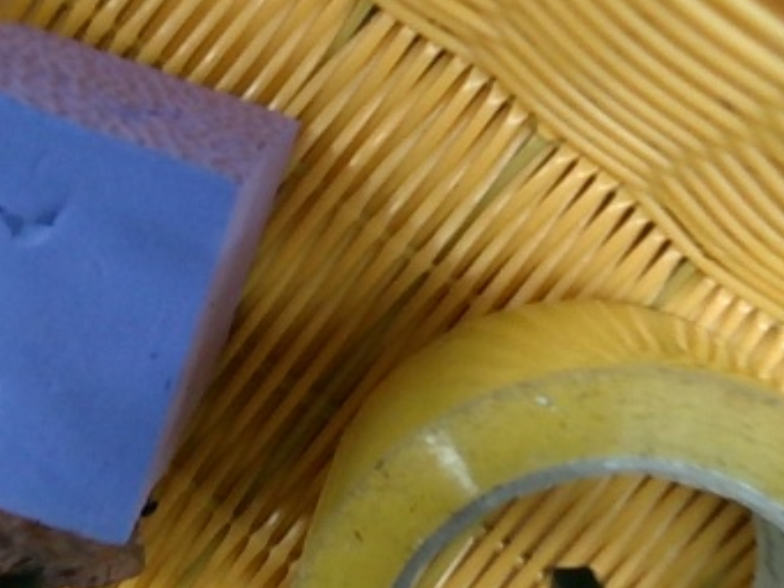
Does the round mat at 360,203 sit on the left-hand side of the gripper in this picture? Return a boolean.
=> Not found
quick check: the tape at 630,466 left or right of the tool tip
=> Right
